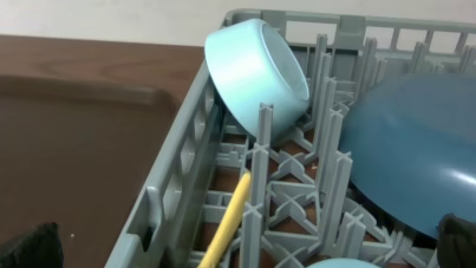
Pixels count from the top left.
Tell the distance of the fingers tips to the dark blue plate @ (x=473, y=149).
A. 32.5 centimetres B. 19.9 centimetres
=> B.
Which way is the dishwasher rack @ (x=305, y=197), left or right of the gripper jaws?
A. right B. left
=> A.
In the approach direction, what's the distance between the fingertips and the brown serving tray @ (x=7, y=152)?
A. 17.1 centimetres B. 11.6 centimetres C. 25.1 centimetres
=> C.
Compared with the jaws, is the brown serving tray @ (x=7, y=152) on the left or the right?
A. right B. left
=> B.
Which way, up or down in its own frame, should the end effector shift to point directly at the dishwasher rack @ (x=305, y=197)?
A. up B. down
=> B.
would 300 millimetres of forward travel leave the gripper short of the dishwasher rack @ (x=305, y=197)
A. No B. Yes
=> A.
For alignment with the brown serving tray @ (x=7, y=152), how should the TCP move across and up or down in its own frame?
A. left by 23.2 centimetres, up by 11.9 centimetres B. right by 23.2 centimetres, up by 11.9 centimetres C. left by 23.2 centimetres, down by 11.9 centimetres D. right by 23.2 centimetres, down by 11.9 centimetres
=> C.
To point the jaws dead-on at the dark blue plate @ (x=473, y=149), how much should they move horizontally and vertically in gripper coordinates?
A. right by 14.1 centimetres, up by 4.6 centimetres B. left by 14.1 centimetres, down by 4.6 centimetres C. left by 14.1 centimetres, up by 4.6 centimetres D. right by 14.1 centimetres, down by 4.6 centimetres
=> D.
